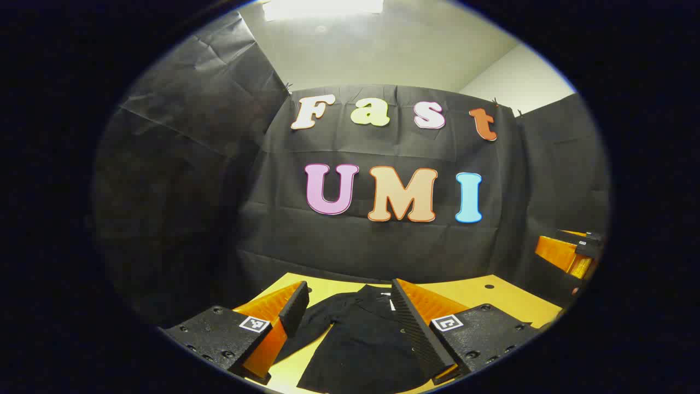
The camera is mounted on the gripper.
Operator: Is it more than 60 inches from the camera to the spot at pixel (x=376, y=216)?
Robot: No
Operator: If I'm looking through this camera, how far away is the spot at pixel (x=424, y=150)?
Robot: 31.7 inches
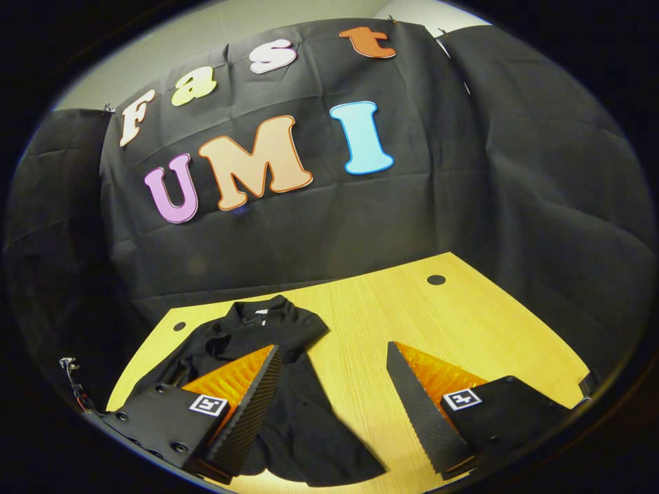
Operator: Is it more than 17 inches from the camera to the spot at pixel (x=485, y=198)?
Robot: Yes
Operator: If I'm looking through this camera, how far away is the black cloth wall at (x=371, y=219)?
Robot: 29.6 inches
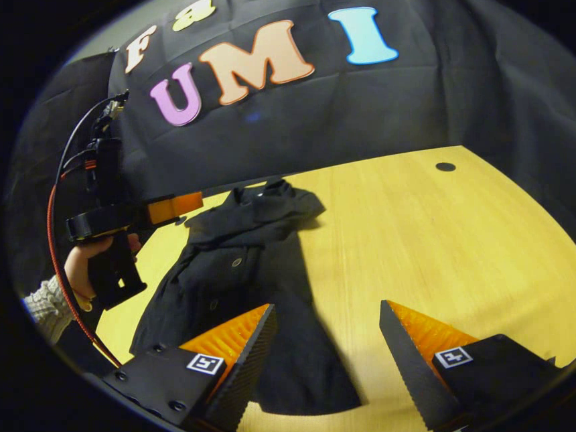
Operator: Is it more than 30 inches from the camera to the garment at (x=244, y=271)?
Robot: No
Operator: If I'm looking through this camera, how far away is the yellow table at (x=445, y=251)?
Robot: 9.9 inches
